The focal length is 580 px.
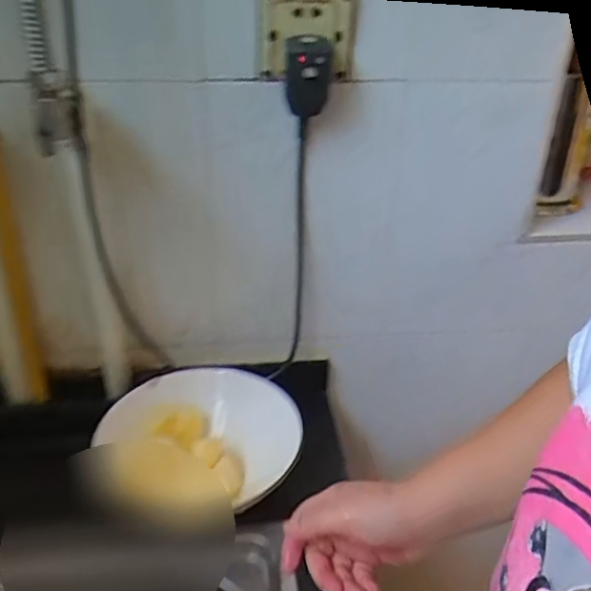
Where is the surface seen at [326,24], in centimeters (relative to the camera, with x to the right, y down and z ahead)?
(2.7, -24.1, 51.3)

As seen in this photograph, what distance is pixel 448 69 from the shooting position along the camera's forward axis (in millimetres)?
575

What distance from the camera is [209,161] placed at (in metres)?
0.56

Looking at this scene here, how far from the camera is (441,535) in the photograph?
442 millimetres

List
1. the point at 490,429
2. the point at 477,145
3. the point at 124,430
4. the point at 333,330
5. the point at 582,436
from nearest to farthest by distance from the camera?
1. the point at 582,436
2. the point at 490,429
3. the point at 124,430
4. the point at 477,145
5. the point at 333,330

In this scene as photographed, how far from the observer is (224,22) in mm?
554

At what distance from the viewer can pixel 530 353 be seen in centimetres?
76.5

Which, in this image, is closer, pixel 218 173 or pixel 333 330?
pixel 218 173

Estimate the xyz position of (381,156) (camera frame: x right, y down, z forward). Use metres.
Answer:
(0.086, -0.139, 0.579)

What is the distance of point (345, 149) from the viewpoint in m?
0.56

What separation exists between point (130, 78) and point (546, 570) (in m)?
0.50

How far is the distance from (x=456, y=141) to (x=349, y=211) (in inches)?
5.46

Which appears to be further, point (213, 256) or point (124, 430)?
point (213, 256)

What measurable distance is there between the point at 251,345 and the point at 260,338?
0.01 metres

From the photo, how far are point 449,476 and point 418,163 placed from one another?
31.8 centimetres

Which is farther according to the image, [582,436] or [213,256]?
[213,256]

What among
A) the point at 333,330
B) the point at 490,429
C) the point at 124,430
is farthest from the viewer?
the point at 333,330

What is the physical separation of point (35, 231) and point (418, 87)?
0.41 meters

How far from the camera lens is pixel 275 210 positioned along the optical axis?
0.65 metres

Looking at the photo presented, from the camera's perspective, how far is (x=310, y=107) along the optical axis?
1.749 ft

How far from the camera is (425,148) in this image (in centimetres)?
59.9

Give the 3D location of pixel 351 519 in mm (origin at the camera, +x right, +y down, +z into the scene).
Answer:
(42, 167, 430)

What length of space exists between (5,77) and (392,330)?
1.607ft
